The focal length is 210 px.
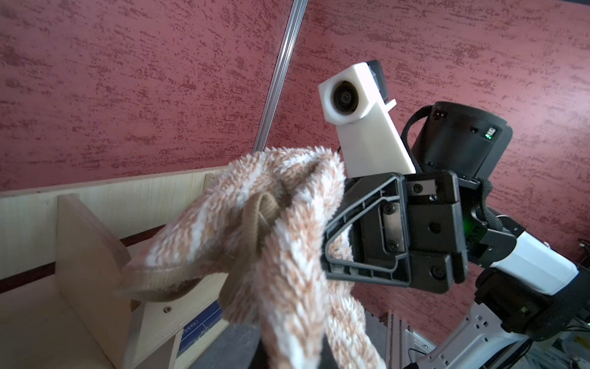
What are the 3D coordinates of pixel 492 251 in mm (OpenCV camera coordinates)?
(205, 66, 212)

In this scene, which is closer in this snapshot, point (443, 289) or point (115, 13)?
point (443, 289)

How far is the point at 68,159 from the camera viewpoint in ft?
1.311

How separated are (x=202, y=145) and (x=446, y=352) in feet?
2.555

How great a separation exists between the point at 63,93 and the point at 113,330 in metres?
0.391

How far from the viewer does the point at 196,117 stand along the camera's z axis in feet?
1.953

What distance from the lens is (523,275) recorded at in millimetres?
269

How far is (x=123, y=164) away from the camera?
48.9cm

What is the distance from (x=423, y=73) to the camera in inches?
24.39

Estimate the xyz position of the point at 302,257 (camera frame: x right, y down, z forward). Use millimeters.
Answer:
(3, 21, 62)

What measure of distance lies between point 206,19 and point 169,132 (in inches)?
10.85

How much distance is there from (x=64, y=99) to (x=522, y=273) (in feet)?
2.435

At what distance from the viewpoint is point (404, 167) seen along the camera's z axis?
150mm

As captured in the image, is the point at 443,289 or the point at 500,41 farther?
the point at 500,41

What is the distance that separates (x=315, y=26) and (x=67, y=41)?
2.223 feet

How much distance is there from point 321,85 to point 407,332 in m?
0.869

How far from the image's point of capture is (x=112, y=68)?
39.2 cm

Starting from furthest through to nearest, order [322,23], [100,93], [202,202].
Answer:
[322,23] > [100,93] > [202,202]

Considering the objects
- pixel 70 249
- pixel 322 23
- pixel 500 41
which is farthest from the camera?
pixel 322 23

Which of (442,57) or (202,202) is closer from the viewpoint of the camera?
(202,202)

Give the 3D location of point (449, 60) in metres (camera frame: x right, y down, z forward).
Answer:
(0.447, -0.326, 0.588)

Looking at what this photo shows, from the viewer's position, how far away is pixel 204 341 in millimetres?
367

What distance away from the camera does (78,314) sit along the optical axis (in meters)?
0.218
